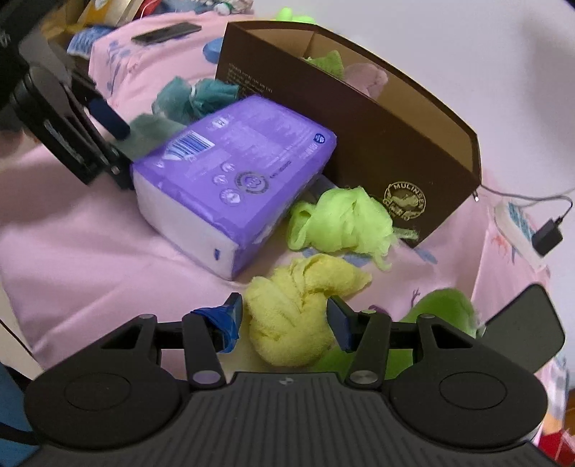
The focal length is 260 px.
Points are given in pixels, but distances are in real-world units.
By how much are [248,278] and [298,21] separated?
0.635m

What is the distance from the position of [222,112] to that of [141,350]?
0.652 ft

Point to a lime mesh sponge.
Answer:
(341,219)

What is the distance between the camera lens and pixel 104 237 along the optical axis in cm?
17.2

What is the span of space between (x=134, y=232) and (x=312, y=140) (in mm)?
166

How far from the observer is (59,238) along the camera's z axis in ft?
0.505

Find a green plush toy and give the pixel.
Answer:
(445, 308)

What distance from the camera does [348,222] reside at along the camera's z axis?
207mm

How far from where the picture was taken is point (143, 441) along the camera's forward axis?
0.107ft

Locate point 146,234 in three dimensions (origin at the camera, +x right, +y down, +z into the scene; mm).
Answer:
(-109, 0, 186)

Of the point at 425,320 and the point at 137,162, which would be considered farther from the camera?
the point at 137,162

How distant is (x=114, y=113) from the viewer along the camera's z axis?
0.190 m

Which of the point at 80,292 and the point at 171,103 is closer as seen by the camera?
the point at 80,292

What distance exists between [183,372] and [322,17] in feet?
2.649

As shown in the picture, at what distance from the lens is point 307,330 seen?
15.0 centimetres

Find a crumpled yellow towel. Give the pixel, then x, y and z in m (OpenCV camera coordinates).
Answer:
(294, 323), at (0.004, 0.053, 0.153)

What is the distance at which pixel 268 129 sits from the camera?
21.4 centimetres

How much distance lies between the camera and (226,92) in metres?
0.253

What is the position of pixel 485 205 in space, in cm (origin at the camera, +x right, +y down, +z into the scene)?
(38.8, -5.6, 42.0)
